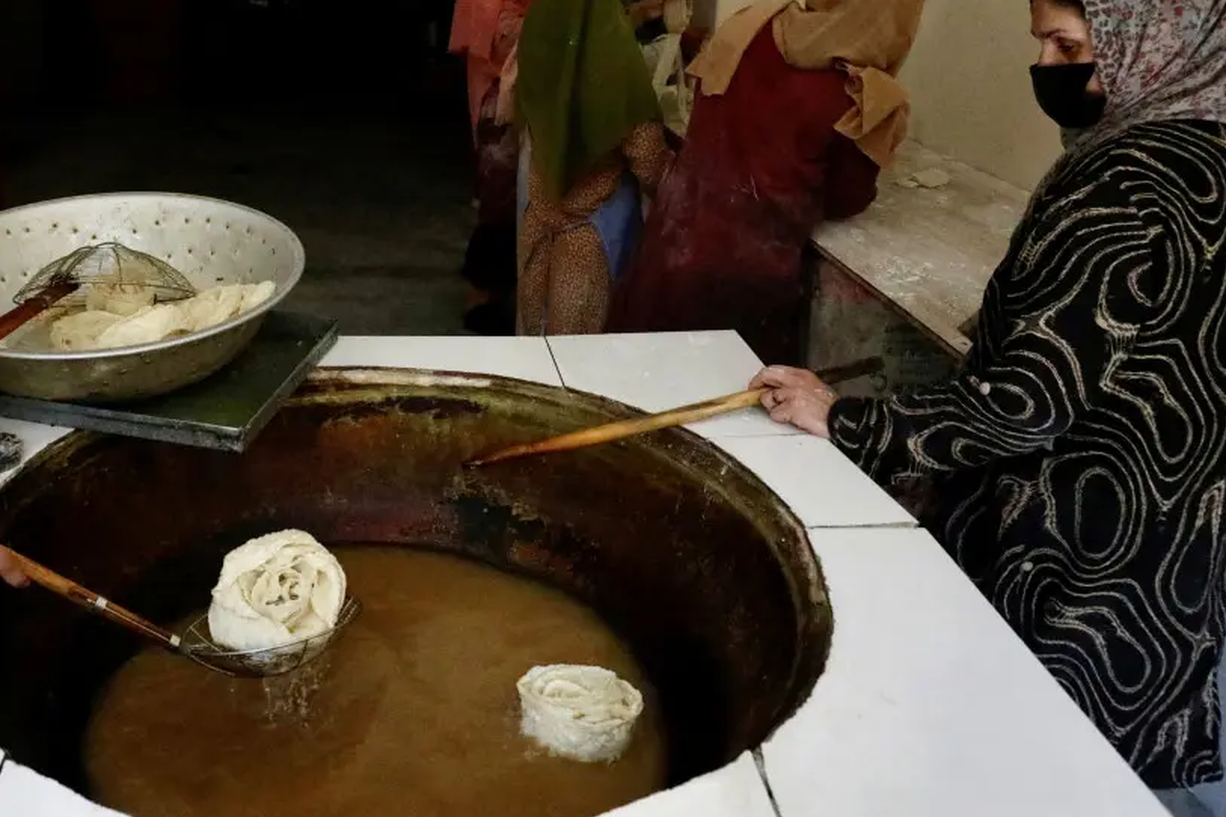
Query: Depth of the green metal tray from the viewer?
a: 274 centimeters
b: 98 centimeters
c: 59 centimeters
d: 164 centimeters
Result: d
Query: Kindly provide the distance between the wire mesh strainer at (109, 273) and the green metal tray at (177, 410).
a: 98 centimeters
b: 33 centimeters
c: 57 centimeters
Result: b
